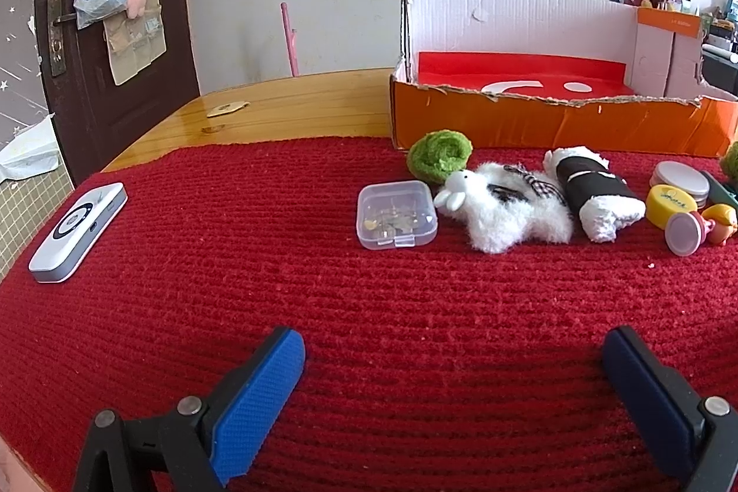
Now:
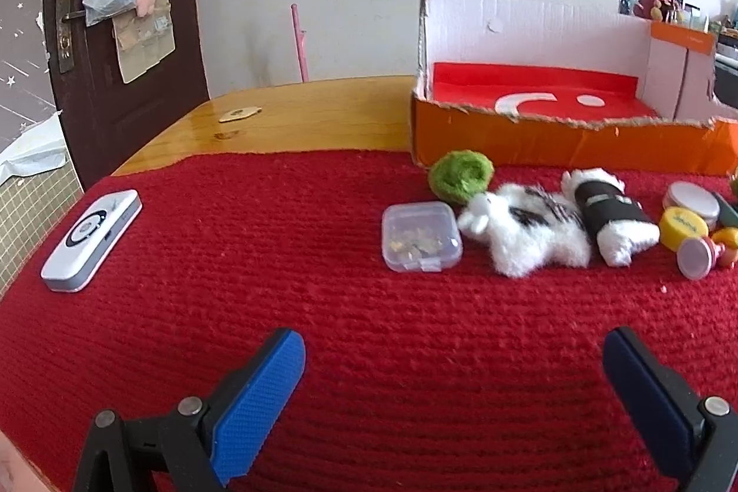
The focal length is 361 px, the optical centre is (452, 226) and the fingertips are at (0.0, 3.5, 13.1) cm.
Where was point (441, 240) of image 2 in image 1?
[417, 217]
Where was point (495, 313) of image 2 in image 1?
[471, 289]
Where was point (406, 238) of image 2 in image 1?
[382, 217]
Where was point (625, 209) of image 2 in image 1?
[608, 184]
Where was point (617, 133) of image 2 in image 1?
[599, 111]
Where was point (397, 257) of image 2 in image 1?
[371, 235]
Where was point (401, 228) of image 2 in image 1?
[376, 207]
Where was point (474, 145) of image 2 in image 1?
[453, 126]
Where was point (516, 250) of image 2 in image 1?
[493, 225]
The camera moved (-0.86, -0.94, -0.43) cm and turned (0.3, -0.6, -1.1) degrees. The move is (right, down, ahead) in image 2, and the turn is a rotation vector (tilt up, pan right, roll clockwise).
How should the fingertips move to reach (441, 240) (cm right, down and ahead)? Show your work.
Match in image 1: (417, 217)
Lens distortion: small
Without the rotation = (417, 217) rotated by (-0.3, 0.6, 1.1) degrees = (421, 218)
Disparity in y = 218 - 240 = -22 px
Pixels from centre = 218 - 226 = -8 px
Depth = (focal length * move down - pixels from centre * move ahead) / disparity = (361 * (-0.94) - (-8) * (-0.43)) / (-22) = (-339.34 - 3.44) / (-22) = -342.78 / (-22) = 15.6 cm
Right of the camera = (x - centre x) * depth / focal length = (441 - 452) * 15.6 / 361 = -0.5 cm
Down from the camera = (y - centre y) * depth / focal length = (240 - 226) * 15.6 / 361 = 0.6 cm
Offset = (right, down, depth) - fingertips = (-0.5, 0.6, 15.6) - (0.0, 3.5, 13.1) = (-0.5, -2.9, 2.5) cm
Between the fingers? no
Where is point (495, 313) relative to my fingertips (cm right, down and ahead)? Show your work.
Match in image 1: (471, 289)
Lens distortion: small
Without the rotation = (471, 289) rotated by (-0.3, 0.6, 1.1) degrees = (474, 291)
Disparity in y = 291 - 313 = -22 px
Pixels from centre = 291 - 226 = 65 px
Depth = (focal length * move down - pixels from centre * move ahead) / disparity = (361 * (-0.94) - 65 * (-0.43)) / (-22) = (-339.34 - (-27.95)) / (-22) = -311.39 / (-22) = 14.2 cm
Right of the camera = (x - centre x) * depth / focal length = (495 - 452) * 14.2 / 361 = 1.7 cm
Down from the camera = (y - centre y) * depth / focal length = (313 - 226) * 14.2 / 361 = 3.4 cm
Offset = (right, down, depth) - fingertips = (1.7, 3.4, 14.2) - (0.0, 3.5, 13.1) = (1.7, -0.1, 1.1) cm
Between the fingers? maybe
